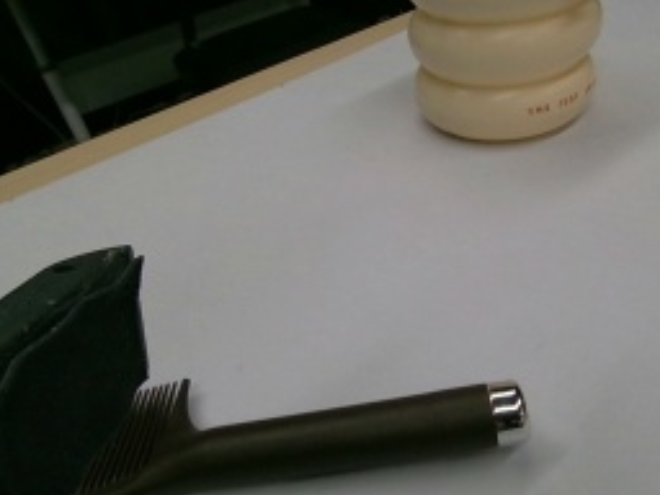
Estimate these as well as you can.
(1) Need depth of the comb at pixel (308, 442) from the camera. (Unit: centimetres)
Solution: Approximately 16.2 centimetres
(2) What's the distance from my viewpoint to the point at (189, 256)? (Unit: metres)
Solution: Approximately 0.274 metres
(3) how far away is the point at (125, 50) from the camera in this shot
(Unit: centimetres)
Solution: Approximately 155.5 centimetres
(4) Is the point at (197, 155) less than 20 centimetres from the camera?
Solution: No
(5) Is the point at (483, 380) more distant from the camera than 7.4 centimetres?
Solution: Yes
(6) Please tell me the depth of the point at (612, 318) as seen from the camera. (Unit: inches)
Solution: Approximately 7.6 inches
